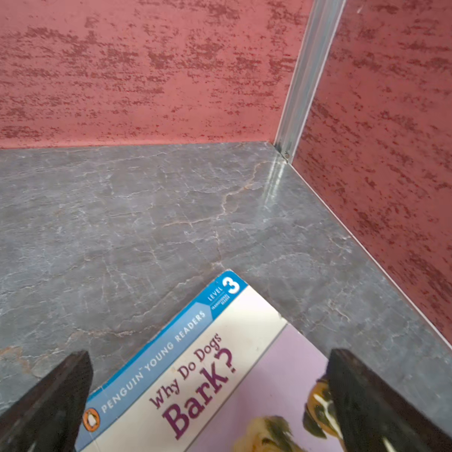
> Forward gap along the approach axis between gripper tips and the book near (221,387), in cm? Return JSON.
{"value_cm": 4.4}
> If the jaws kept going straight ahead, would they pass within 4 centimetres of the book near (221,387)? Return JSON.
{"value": false}
